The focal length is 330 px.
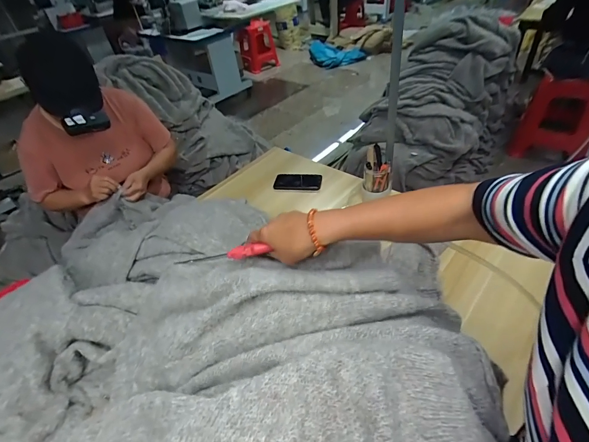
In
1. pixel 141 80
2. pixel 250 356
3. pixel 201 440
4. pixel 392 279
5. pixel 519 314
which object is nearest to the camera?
pixel 201 440

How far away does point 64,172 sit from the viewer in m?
1.00

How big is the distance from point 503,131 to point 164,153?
223.0 centimetres

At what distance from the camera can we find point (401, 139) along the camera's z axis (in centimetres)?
178.7

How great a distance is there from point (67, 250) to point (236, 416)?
96.0 cm

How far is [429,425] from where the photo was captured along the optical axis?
298 millimetres

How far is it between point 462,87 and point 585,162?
1.95 metres

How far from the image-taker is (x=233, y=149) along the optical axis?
159.5cm

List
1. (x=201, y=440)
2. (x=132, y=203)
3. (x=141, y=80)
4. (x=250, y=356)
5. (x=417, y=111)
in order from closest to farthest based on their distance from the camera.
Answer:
(x=201, y=440)
(x=250, y=356)
(x=132, y=203)
(x=141, y=80)
(x=417, y=111)

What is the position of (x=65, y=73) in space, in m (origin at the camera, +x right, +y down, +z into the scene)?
(-0.586, -0.376, 0.831)

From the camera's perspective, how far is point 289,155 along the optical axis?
3.842 ft

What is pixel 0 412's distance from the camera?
55.7 cm

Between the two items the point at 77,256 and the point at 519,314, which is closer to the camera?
the point at 519,314

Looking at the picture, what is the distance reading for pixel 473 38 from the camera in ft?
6.51

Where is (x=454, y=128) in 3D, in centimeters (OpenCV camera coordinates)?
(87.6, -50.7, 178.0)

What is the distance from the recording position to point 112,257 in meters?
0.76

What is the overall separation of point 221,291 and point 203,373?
0.11 m

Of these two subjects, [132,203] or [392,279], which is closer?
[392,279]

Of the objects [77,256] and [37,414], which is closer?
[37,414]

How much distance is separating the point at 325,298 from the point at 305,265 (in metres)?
0.07

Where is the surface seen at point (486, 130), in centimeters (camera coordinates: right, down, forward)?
(124.7, -58.6, 210.8)

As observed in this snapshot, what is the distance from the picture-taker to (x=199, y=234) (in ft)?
2.37

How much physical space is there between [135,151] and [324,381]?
103.0cm
